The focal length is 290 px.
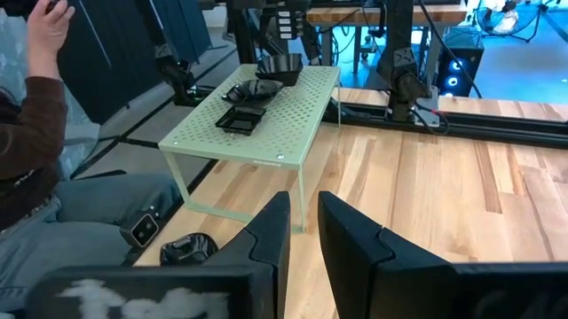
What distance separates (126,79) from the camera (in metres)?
2.832

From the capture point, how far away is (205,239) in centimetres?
45.0

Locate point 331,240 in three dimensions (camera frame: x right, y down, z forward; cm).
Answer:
(1.5, 2.5, 8.7)

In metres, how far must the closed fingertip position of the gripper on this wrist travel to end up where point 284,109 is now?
0.389

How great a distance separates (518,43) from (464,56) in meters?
1.802

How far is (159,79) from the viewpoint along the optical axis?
3.235 meters

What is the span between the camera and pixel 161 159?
2162 mm

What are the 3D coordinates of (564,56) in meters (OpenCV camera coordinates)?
(2.655, -0.953, 2.693)

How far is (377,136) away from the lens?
0.654 metres

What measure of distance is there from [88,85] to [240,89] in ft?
8.510

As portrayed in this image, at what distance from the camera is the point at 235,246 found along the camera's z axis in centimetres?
6.5

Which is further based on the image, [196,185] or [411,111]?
[411,111]

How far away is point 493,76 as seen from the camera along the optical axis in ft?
8.363

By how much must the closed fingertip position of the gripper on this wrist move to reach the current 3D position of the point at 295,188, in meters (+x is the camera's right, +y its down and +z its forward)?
(0.016, 0.041, 0.446)

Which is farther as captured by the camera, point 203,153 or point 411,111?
point 411,111

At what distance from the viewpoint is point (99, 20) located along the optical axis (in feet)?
8.155

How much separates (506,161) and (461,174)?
0.098 metres

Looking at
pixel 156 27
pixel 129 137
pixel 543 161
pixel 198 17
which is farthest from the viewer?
pixel 198 17

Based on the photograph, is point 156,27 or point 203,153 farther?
point 156,27

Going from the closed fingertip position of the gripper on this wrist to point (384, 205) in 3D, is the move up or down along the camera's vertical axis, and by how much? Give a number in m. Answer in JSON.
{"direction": "down", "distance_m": 0.064}

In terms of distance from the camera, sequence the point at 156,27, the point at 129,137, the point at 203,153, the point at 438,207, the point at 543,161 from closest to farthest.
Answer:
the point at 203,153
the point at 438,207
the point at 543,161
the point at 156,27
the point at 129,137

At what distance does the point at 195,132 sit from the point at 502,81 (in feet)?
9.658

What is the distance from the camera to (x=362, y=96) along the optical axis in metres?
0.785

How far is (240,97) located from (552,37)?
13.343ft

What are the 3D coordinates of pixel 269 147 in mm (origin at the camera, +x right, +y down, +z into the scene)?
(-18, -14, 410)

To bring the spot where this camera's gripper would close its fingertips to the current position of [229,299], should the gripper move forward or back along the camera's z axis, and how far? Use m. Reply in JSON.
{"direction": "back", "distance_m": 0.073}

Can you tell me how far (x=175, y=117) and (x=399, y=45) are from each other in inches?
96.16
